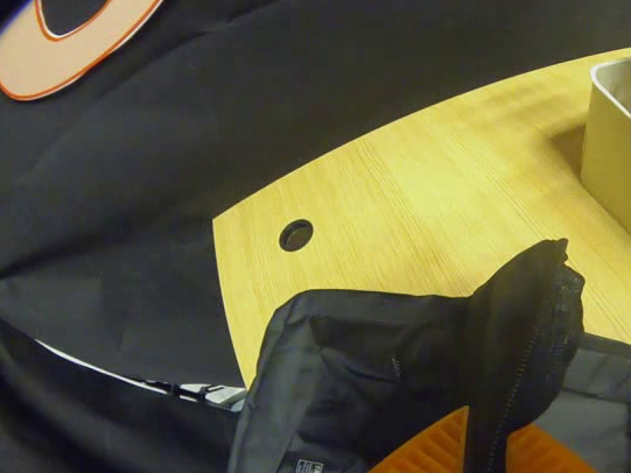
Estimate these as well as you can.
Operator: Which has more distance from the camera: the point at x=402, y=161 or the dark schoolbag at x=384, y=390?
Robot: point at x=402, y=161
Operator: Along the viewing direction, how far away is the point at x=188, y=325 in centimeters?
Robot: 84.0
Operator: Give the depth of the point at x=562, y=225 relative to the camera. (in centimeters)
Robot: 38.0
Operator: Between the point at x=598, y=184 and the point at x=211, y=117, which is nearer the lens?
Robot: point at x=598, y=184
Operator: What distance separates the point at x=527, y=99 from the camera in centimeters?
Robot: 52.1
